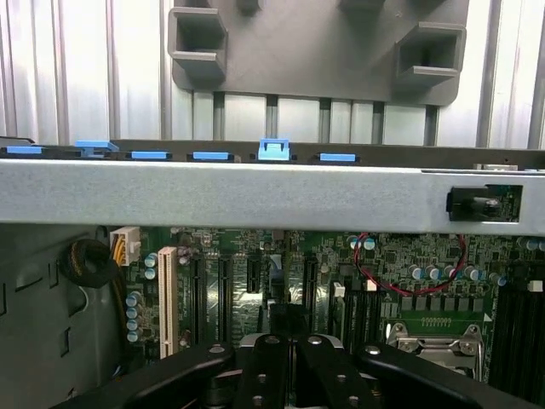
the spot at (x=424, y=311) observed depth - 25 cm
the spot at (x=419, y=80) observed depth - 22 cm
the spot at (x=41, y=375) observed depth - 17 cm
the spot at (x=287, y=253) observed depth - 24 cm
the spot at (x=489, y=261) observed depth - 24 cm
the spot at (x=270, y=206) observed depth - 9 cm
